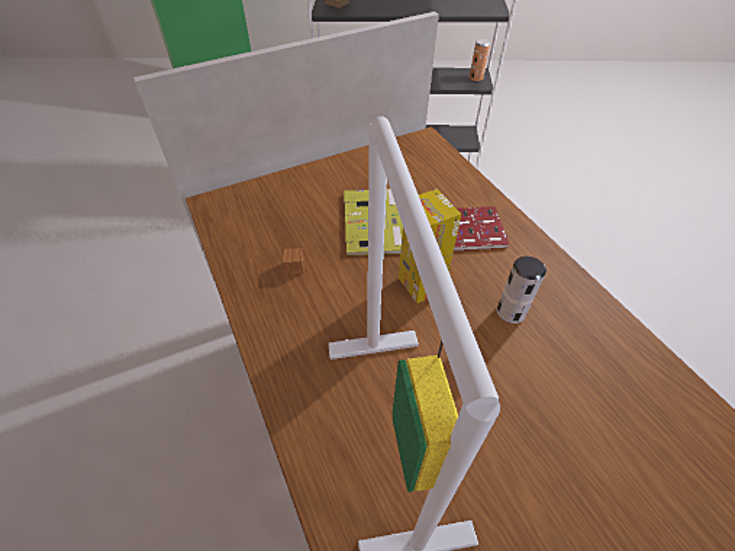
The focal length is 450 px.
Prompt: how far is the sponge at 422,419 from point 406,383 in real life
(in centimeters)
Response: 3.1 centimeters

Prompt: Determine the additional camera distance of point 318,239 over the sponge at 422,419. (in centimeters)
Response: 66.3 centimeters

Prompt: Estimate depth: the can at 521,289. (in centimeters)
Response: 78.0 centimeters

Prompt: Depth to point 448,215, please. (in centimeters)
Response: 74.7 centimeters

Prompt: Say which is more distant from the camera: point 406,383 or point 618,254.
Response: point 618,254

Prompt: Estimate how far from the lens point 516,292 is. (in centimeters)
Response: 79.0 centimeters

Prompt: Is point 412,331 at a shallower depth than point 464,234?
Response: yep

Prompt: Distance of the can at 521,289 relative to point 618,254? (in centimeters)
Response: 132.8 centimeters

